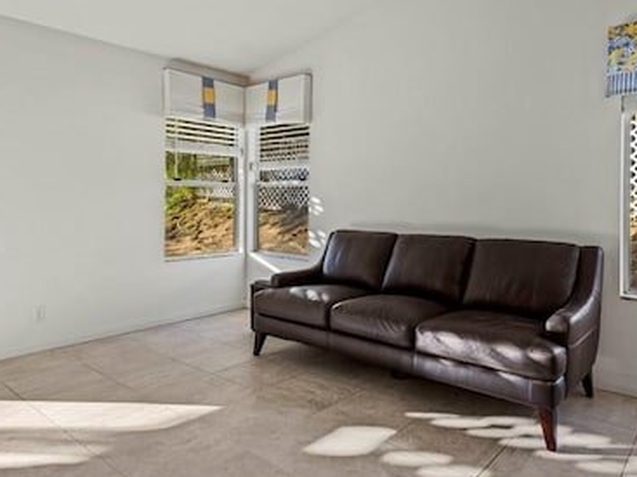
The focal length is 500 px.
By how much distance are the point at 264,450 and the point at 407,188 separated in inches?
92.4

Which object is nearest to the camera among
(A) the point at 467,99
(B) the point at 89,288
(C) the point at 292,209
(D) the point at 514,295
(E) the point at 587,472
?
(E) the point at 587,472

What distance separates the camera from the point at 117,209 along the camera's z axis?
14.5 feet

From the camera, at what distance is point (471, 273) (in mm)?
3337

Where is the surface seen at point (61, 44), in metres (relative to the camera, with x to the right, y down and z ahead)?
(-1.98, -1.52, 3.92)

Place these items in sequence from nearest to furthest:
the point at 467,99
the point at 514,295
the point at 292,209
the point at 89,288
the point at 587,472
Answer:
the point at 587,472, the point at 514,295, the point at 467,99, the point at 89,288, the point at 292,209

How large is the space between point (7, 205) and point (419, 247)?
3.01 metres

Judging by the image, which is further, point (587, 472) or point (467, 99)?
point (467, 99)

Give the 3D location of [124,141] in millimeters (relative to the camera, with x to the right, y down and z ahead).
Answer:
(-1664, -855, 4384)

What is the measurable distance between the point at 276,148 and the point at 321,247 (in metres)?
1.19

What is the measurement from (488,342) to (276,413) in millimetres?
1214

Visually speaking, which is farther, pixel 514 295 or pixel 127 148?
pixel 127 148

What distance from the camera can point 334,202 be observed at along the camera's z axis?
15.1ft

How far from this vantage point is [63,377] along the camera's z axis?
3.46 metres

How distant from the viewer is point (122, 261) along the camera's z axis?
4490 mm

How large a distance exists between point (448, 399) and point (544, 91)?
6.93ft

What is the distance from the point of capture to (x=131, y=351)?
158 inches

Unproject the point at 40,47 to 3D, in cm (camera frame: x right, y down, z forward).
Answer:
(-208, -145, 381)

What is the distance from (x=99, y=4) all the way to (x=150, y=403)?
276cm

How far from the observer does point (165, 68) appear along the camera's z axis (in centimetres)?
456

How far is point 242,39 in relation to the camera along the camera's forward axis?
14.5 feet

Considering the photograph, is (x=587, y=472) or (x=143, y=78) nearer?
(x=587, y=472)

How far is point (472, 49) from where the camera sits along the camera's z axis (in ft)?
11.7
